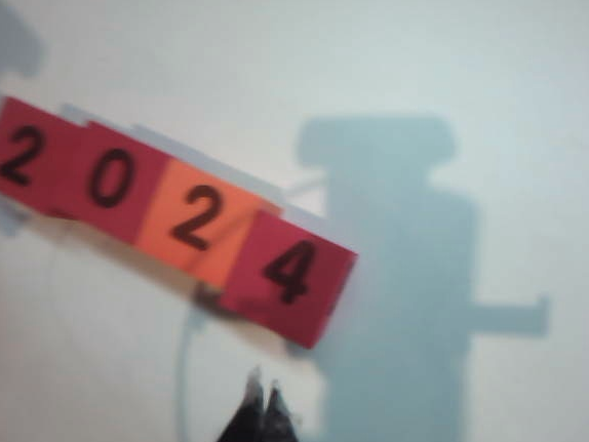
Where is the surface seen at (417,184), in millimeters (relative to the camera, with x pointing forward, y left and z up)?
(254, -67, 20)

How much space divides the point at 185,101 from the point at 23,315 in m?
0.166

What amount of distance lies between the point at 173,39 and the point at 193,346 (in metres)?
0.184

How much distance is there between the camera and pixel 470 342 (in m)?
0.244

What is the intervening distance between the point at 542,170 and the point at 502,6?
9.2 cm

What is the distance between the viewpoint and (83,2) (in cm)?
29.9

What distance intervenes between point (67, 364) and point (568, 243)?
292mm

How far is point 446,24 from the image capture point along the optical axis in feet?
0.839

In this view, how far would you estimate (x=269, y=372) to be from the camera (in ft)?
0.864

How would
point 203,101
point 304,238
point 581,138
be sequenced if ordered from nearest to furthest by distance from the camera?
point 304,238 < point 581,138 < point 203,101

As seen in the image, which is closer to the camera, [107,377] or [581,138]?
[581,138]

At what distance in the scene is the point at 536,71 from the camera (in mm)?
246

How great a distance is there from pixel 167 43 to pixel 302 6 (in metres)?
0.084

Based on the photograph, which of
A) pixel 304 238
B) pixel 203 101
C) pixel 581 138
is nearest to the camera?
pixel 304 238

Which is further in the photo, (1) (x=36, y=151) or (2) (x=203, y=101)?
(2) (x=203, y=101)

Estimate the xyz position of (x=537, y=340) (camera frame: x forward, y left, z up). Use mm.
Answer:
(238, -125, -62)

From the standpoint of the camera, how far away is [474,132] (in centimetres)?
25.0

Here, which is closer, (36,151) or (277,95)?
(36,151)

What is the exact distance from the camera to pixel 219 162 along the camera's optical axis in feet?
0.906

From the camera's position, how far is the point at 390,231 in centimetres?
25.5

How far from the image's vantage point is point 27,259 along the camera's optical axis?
29.6cm

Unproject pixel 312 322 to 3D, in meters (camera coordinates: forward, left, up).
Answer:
(0.211, -0.008, -0.046)

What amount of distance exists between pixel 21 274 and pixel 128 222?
0.378 ft
